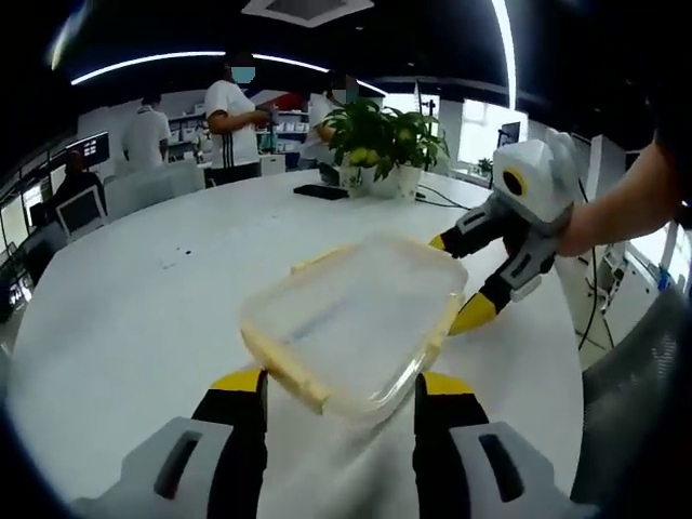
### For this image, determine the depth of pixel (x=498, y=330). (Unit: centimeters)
It's roughly 21.5 cm from the lens.

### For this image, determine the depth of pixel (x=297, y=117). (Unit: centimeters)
It's roughly 457.1 cm from the lens.

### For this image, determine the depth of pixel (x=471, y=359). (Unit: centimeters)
It's roughly 18.3 cm from the lens.

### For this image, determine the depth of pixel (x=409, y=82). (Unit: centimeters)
It's roughly 416.9 cm from the lens.

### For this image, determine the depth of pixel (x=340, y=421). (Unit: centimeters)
It's roughly 13.7 cm from the lens.

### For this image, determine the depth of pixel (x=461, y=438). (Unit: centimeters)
It's roughly 4.9 cm from the lens.

